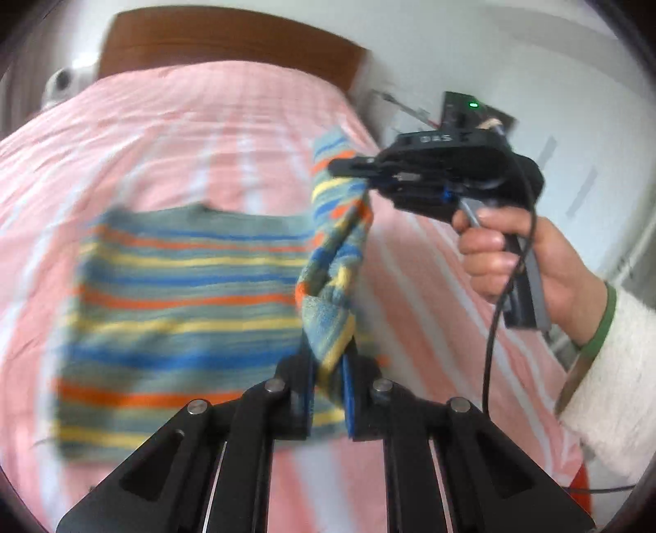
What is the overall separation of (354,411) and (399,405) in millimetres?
14

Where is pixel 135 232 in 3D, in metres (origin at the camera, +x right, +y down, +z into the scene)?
(-0.198, -0.041, 0.208)

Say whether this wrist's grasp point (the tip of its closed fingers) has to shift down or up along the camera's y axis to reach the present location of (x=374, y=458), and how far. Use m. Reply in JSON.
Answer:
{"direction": "down", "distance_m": 0.115}

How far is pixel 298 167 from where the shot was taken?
0.504 m

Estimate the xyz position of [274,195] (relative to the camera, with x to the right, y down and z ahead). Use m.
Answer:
(-0.079, -0.119, 0.379)

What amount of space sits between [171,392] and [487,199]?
0.830 ft

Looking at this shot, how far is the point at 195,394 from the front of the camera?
133 millimetres

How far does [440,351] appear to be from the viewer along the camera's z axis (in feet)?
0.933

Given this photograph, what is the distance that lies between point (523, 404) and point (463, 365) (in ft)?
0.513

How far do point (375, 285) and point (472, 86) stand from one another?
2709mm

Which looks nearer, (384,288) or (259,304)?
(259,304)

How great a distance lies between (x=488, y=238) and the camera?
16.0cm

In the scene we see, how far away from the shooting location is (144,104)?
561mm

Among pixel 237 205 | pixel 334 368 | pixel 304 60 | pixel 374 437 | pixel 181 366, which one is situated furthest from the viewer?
pixel 304 60

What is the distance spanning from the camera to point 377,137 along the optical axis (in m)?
1.507

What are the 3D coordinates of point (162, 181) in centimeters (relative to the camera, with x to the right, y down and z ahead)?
(-23.1, -12.7, 28.9)

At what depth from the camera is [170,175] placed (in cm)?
30.7

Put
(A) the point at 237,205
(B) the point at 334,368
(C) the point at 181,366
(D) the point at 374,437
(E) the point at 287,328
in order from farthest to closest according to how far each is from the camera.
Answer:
1. (A) the point at 237,205
2. (E) the point at 287,328
3. (C) the point at 181,366
4. (B) the point at 334,368
5. (D) the point at 374,437

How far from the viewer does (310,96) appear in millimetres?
1103

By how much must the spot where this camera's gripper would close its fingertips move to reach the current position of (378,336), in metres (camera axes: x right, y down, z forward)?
(0.058, 0.035, 0.131)

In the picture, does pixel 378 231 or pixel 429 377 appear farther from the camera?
pixel 378 231

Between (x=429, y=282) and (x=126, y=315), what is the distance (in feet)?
1.289

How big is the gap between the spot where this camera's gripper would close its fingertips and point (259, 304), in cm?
9.6

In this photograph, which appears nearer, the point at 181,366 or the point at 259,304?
the point at 181,366

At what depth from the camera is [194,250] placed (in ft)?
0.741

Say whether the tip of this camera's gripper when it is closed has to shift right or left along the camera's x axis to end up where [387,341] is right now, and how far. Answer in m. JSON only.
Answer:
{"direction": "right", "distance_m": 0.068}

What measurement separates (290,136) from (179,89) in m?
0.776
